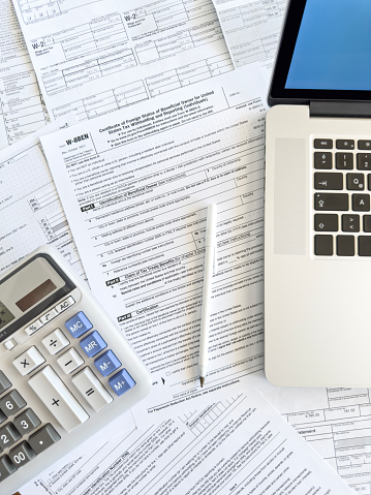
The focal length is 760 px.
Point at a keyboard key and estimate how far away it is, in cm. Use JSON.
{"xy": [58, 399], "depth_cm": 61.1}
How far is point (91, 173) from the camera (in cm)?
68.8
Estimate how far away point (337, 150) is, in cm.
65.5
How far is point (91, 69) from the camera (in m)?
0.701
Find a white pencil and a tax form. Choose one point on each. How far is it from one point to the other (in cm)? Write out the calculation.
White pencil: pixel (208, 289), depth ≈ 67.0 cm
Tax form: pixel (163, 228), depth ≈ 68.4 cm
Gap in the image plane ≈ 6.7 cm
Depth gap = 68.4 - 67.0 = 1.4 cm
Distance = sqrt(gap in the image plane^2 + depth gap^2) = sqrt(6.7^2 + 1.4^2) = 6.8 cm
